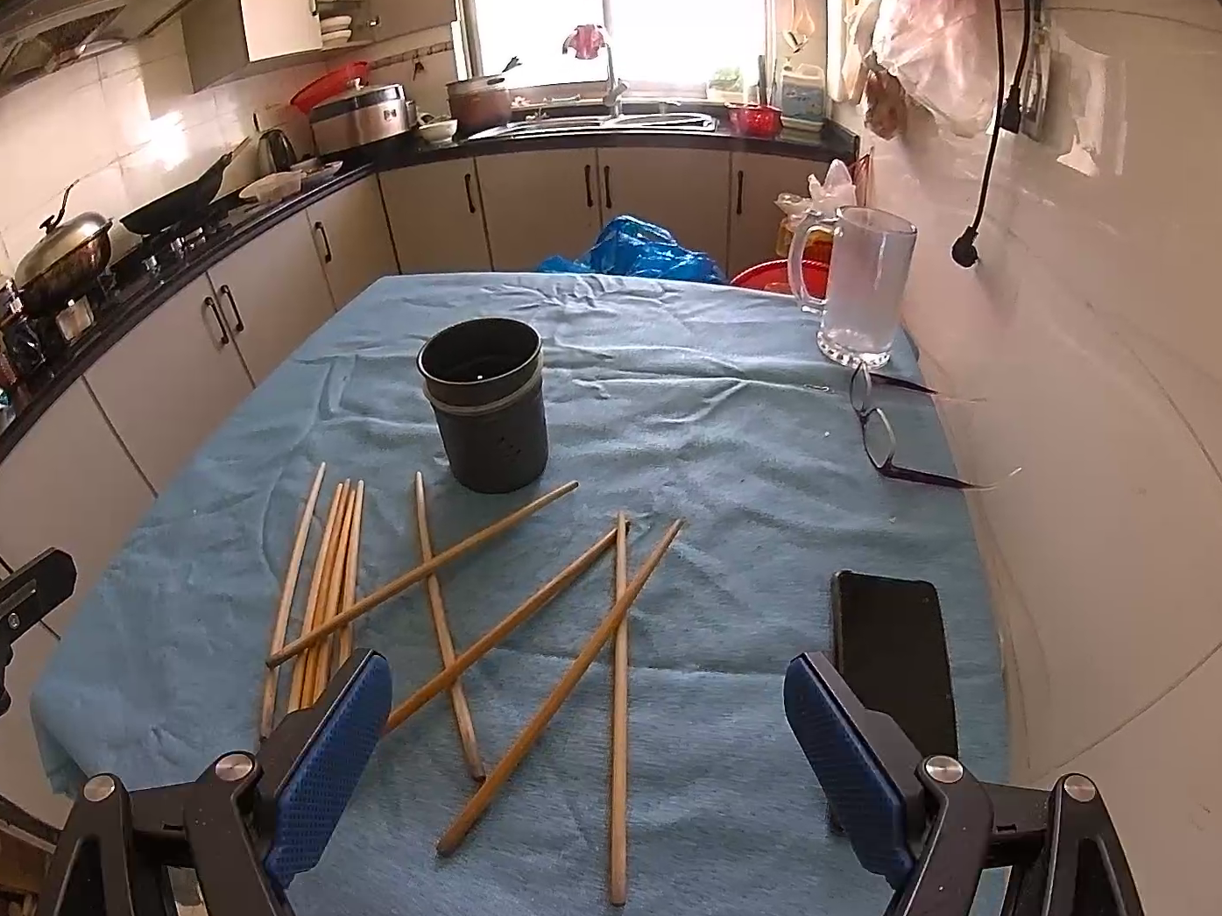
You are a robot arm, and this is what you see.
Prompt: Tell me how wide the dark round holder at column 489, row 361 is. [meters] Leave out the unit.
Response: 0.071

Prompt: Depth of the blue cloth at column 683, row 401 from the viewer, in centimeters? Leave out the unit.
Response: 44.5

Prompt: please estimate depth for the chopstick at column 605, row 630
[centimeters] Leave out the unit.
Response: 29.0

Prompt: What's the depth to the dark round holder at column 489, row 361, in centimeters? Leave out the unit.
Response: 37.4

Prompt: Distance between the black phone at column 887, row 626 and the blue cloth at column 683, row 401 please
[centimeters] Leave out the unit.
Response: 25.0

